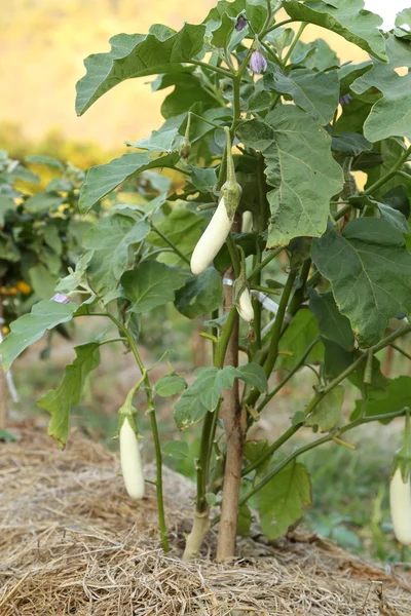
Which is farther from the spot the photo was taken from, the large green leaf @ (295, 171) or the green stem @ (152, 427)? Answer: the green stem
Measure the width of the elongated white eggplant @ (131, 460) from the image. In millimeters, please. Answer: around 27 millimeters
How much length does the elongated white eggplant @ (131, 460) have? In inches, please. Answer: around 4.5 inches
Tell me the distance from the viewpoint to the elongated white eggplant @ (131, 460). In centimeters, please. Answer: around 146.9 centimeters
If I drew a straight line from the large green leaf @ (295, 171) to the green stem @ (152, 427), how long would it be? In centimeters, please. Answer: around 44.1 centimeters
